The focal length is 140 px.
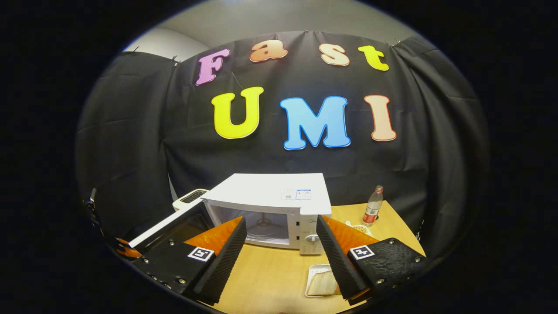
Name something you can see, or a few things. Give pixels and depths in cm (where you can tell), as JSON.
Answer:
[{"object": "microwave", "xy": [266, 196], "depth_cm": 40.4}, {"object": "sandwich tray", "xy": [322, 283]}, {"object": "bottle", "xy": [372, 208], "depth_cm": 43.8}]

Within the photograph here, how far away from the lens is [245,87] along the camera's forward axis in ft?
2.083

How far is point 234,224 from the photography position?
0.124 meters

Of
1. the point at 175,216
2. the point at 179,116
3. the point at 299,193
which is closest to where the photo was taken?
the point at 175,216

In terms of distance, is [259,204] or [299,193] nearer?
[259,204]

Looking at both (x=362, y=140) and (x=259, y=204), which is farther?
(x=362, y=140)

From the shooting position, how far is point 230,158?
0.722m

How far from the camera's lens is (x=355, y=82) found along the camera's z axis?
1.836ft

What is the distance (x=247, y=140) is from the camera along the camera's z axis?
69.5cm

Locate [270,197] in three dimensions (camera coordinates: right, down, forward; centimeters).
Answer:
(-3.0, 12.4, 39.6)

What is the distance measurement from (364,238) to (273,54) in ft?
2.957

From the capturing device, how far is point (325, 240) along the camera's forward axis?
0.106 metres

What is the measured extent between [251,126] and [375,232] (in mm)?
797

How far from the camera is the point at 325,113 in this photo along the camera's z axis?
62.9 cm

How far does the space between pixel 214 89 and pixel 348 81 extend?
75.3 cm

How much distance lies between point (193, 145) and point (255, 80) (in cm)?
54.7

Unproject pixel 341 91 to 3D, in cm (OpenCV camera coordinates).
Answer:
(31.6, -40.2, 58.7)

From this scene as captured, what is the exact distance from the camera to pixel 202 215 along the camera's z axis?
0.371m
